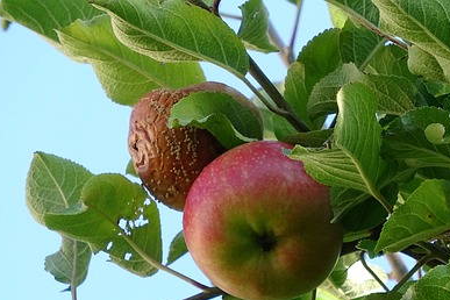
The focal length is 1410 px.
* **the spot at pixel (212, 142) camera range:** 737 mm
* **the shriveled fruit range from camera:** 732 mm
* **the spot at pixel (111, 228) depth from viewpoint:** 755 mm
